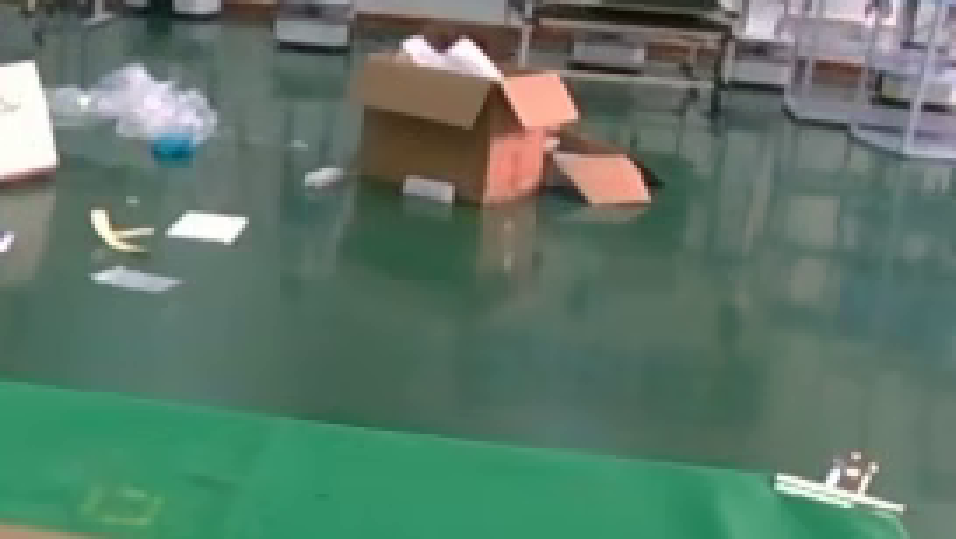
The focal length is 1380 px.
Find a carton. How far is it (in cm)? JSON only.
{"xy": [435, 124], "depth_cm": 461.1}
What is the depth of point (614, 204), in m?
4.831
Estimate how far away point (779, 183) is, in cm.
518.0
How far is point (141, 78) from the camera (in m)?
5.330
